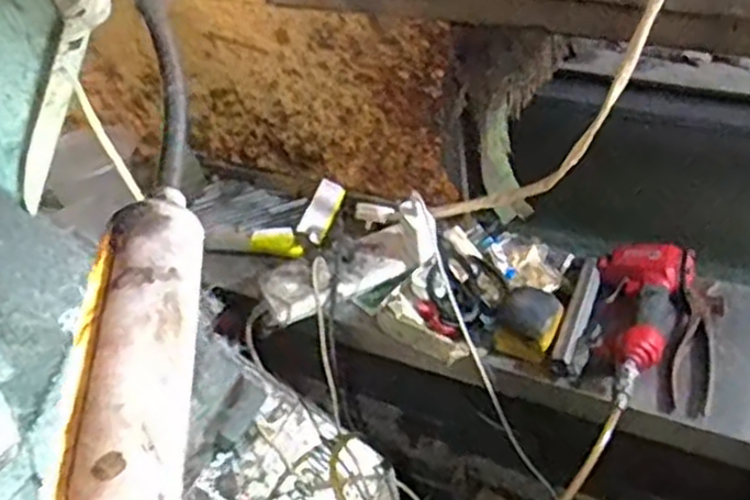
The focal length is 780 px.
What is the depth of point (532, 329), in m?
0.89
